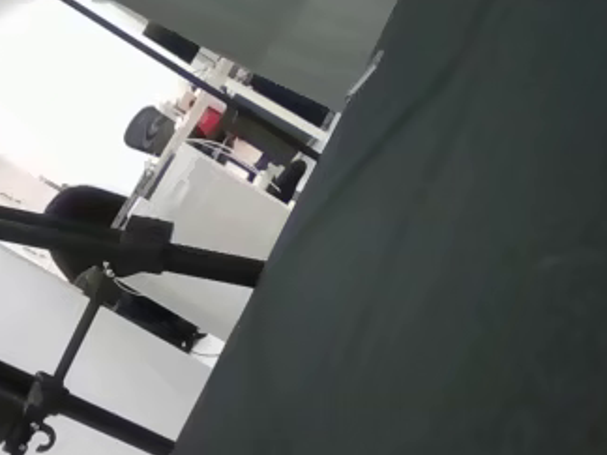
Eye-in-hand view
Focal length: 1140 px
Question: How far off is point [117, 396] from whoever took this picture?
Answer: 245 cm

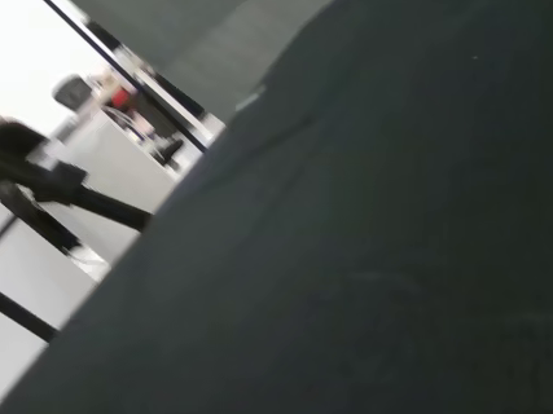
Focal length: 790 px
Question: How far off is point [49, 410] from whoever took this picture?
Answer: 46 cm

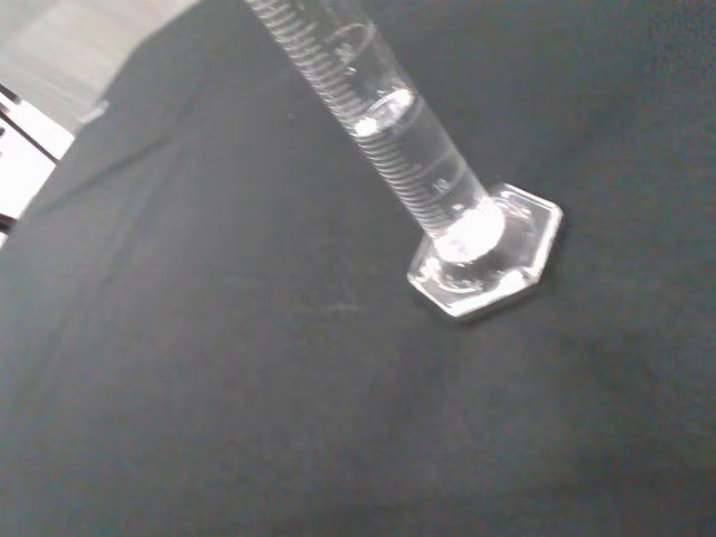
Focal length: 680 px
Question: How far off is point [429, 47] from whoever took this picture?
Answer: 41 cm

